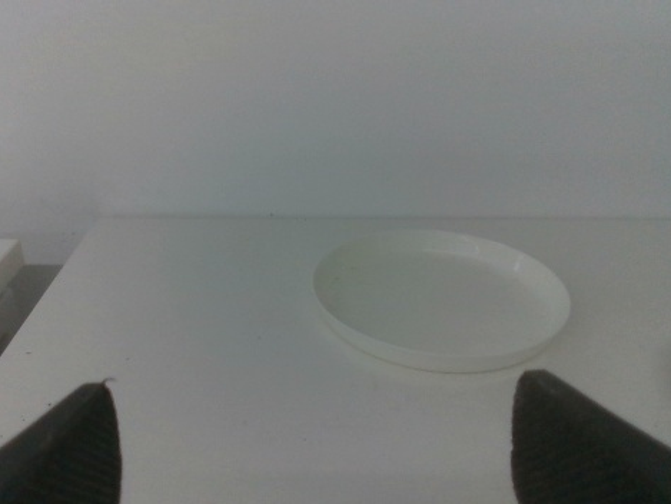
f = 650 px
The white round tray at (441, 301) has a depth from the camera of 19.1 inches.
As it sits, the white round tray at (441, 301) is 0.8 inches tall.
